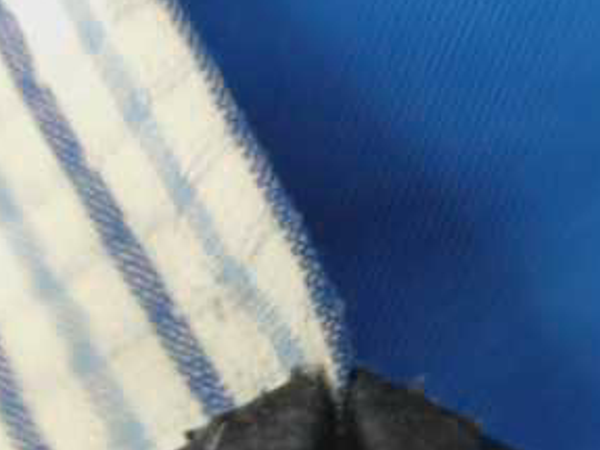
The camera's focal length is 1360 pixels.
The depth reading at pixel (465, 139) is 8.3 inches.
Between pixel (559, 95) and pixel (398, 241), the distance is 1.3 inches.
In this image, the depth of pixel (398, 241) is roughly 8.2 inches.
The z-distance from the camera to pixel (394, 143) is 8.3 inches.
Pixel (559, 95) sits 8.3 inches from the camera.
